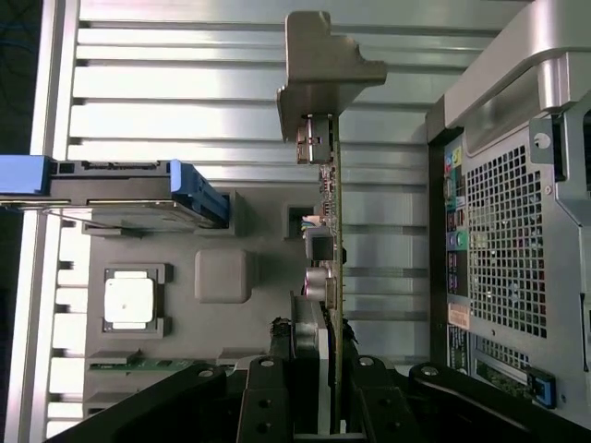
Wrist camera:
Which of these two is further from the camera: pixel 572,190, pixel 497,145?
pixel 497,145
Measure how far pixel 97,83 and pixel 476,375 are from each other. [centimeters]
44.1 cm
How much deeper does pixel 97,83 sit in the image than pixel 506,416 (centimeters)?
27.3 cm
Tell me the distance between pixel 506,416 and pixel 572,190. [centimeters]
15.3 cm
What's the z-distance of pixel 394,169 from the camera (centimeters)?
34.4 cm
Measure pixel 68,401 to pixel 497,145, straight line. [centimeters]
41.4 cm
Estimate the distance from the camera to pixel 476,375. [centimeters]
30.0 cm
Where along the depth axis is pixel 68,401, counting from the camera (centimeters)?
32.9 cm
